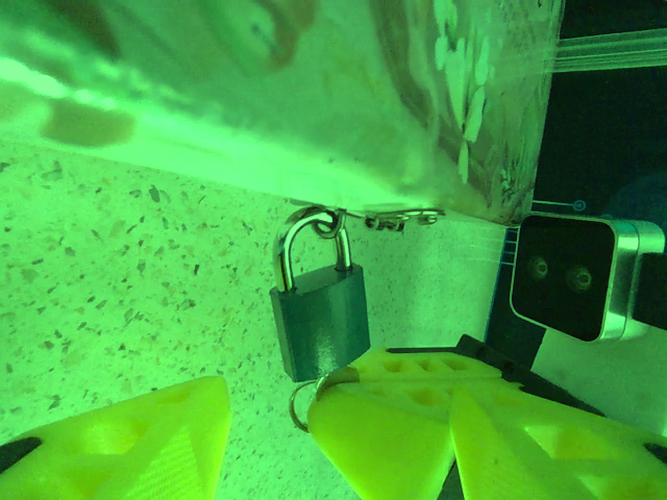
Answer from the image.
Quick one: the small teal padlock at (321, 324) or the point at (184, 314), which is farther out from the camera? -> The point at (184, 314)
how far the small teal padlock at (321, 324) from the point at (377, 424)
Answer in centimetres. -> Approx. 3.1 cm
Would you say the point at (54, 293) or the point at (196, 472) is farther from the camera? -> The point at (54, 293)
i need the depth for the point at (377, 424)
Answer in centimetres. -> Approx. 10.4 cm
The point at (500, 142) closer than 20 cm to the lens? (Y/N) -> Y
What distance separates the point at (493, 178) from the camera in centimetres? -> Approx. 10.5 cm
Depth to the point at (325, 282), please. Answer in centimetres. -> Approx. 9.8 cm
